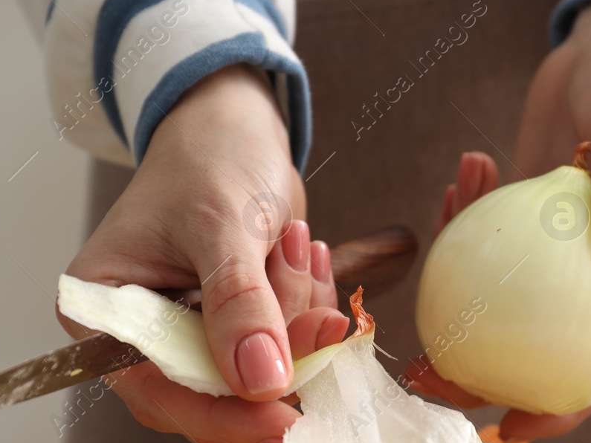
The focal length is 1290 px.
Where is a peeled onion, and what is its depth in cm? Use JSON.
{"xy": [533, 298], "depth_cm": 40.8}
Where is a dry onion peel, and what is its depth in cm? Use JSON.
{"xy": [332, 403], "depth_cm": 40.4}
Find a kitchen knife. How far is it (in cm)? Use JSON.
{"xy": [111, 354], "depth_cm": 40.6}
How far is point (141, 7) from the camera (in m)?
0.49
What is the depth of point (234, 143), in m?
0.46
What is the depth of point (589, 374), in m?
0.43
